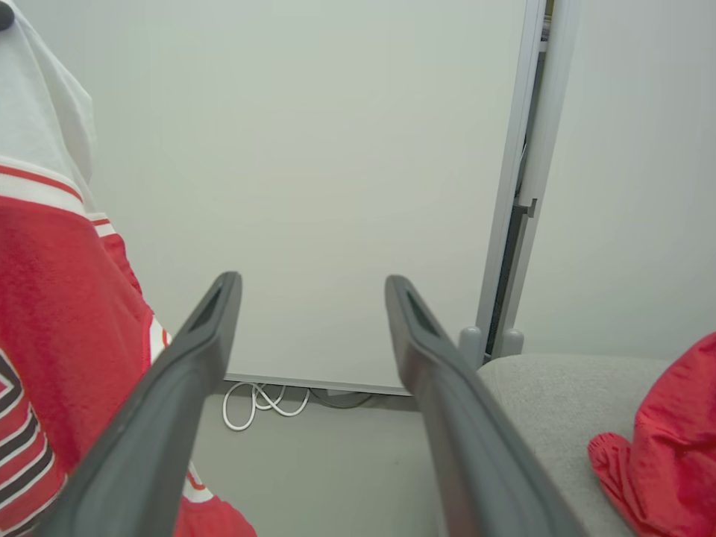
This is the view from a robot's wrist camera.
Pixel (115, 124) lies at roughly 63 cm from the camera.
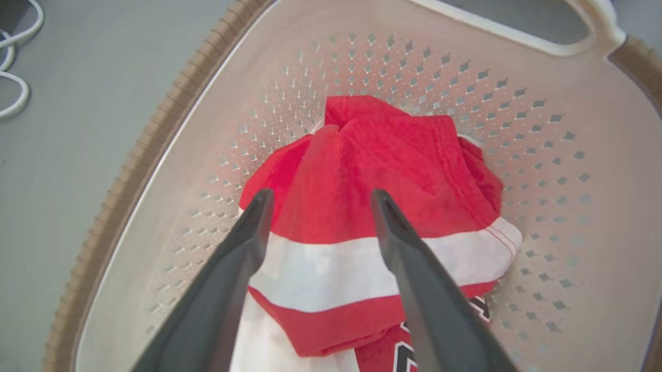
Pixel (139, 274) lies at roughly 15 cm from the camera.
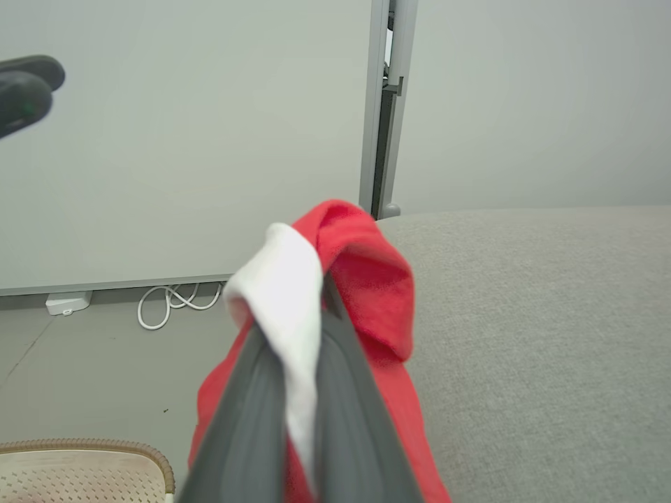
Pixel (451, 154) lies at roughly 74 cm from the camera.
